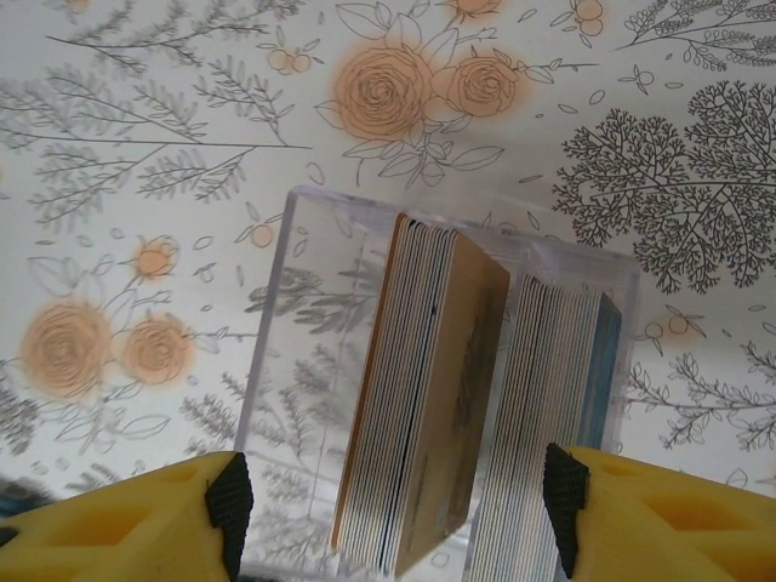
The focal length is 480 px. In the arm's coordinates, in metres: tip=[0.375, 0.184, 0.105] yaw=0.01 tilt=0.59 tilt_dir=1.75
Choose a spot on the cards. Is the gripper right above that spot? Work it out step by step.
Cards: pixel (420, 400)
Where the gripper would land: (406, 450)
Error right in the picture ≈ 0.003 m
Error up in the picture ≈ 0.011 m
Picture right, in the arm's axes = (cos(yaw), sin(yaw)) = (cos(0.01), sin(0.01)) = (1.000, 0.010)
Picture up, in the arm's axes = (-sin(yaw), cos(yaw)) = (-0.010, 1.000)
Move = error right × picture right + error up × picture up = 0.003 × (1.000, 0.010) + 0.011 × (-0.010, 1.000) = (0.003, 0.011) m
Target = tip + move = (0.375, 0.184) + (0.003, 0.011) = (0.378, 0.195) m
Distance to move = √(0.003² + 0.011²) = 0.011 m
Lined up (within 0.02 m)? 0.011 < 0.02, so yes
